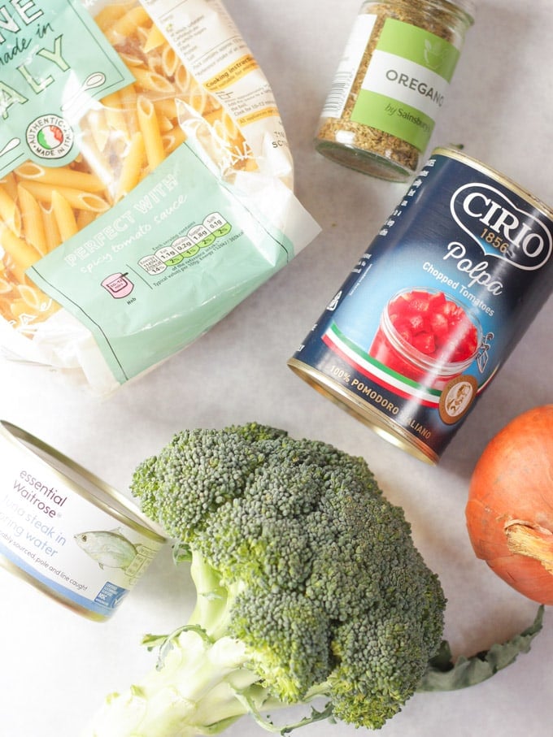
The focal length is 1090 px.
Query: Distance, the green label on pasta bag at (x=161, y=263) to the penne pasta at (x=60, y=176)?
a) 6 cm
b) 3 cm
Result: a)
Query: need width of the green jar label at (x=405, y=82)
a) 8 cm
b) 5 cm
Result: b)
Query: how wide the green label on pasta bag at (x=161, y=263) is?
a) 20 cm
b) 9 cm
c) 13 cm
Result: b)
